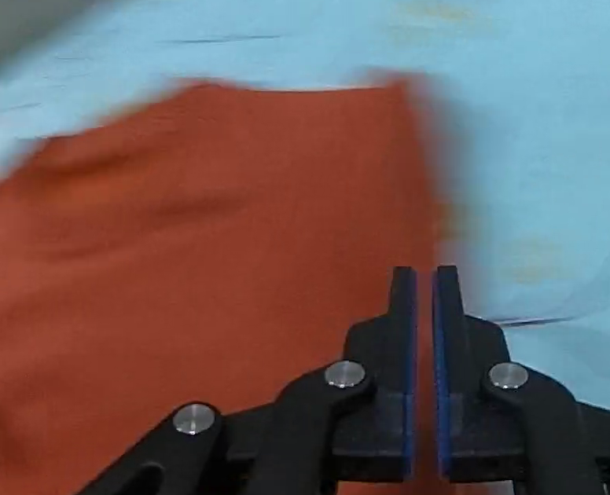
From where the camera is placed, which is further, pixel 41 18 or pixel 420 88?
pixel 41 18

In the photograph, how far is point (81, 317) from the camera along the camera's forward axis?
24.2 centimetres

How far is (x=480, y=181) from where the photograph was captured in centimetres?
17.6

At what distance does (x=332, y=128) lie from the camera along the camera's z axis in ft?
0.700

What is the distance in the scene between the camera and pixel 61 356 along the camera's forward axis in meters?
0.238

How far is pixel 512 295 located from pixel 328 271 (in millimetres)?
71

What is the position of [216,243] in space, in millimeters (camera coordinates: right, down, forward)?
(-41, -1, 221)

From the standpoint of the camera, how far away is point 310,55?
0.828 ft

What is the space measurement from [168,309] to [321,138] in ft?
0.348

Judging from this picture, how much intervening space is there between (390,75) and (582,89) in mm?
91

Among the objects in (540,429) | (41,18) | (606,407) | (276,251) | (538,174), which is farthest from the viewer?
(41,18)

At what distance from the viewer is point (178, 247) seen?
9.08 inches

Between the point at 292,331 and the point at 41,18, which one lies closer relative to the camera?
the point at 292,331

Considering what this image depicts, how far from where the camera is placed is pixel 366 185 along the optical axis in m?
0.196

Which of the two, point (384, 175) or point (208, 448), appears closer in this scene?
point (208, 448)

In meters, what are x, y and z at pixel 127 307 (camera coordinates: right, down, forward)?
(-0.089, 0.032, 0.231)

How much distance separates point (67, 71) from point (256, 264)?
0.897 feet

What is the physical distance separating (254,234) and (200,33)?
0.532 feet

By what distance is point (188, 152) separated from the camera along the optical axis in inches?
9.75

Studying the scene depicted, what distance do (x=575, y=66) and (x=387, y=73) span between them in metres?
0.089

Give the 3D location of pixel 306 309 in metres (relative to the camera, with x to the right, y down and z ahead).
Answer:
(0.000, 0.024, 0.188)

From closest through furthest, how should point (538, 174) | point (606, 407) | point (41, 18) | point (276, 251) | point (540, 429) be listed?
point (540, 429)
point (606, 407)
point (538, 174)
point (276, 251)
point (41, 18)

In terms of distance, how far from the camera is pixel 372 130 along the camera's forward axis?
0.669 feet
